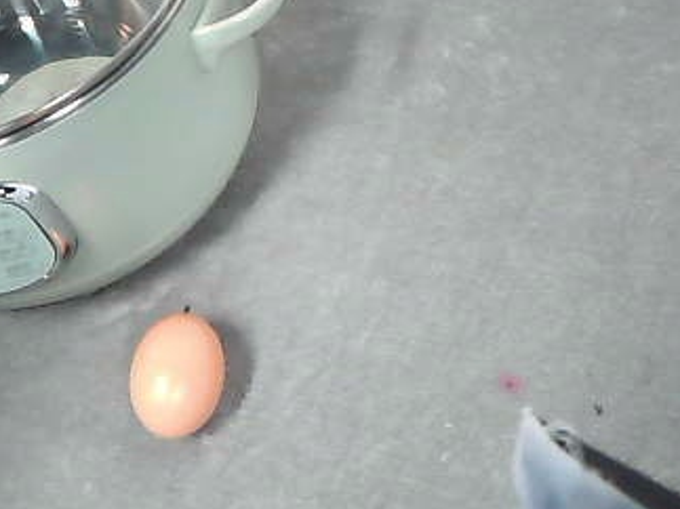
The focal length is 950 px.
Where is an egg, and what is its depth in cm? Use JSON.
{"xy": [177, 373], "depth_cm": 41.3}
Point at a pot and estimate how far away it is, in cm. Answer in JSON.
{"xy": [135, 175], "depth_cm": 41.5}
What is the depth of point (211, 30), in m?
0.404
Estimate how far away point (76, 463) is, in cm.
44.2
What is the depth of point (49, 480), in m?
0.440
